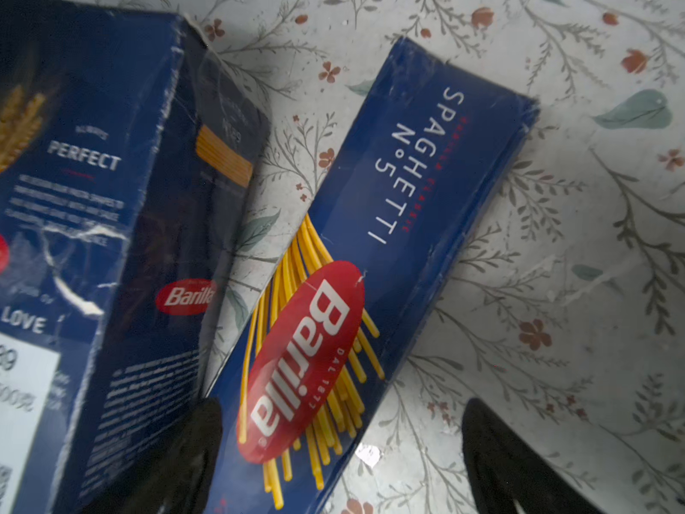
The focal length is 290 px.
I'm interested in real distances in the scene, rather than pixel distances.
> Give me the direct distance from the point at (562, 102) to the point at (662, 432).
~0.152 metres
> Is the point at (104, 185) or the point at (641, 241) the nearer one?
the point at (104, 185)
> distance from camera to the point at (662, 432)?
~0.131 metres
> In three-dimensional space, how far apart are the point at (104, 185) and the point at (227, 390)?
~0.087 metres
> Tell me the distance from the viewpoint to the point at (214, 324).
~0.159 metres
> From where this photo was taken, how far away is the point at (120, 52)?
~0.104 metres
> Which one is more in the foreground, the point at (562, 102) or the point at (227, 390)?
the point at (227, 390)
